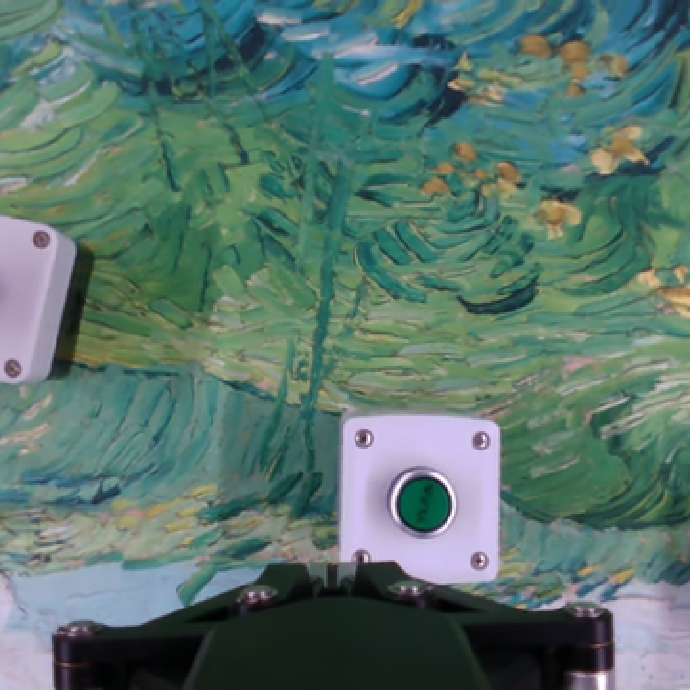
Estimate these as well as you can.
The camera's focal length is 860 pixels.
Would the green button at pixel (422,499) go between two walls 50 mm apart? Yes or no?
yes
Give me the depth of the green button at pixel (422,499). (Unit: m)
0.371 m
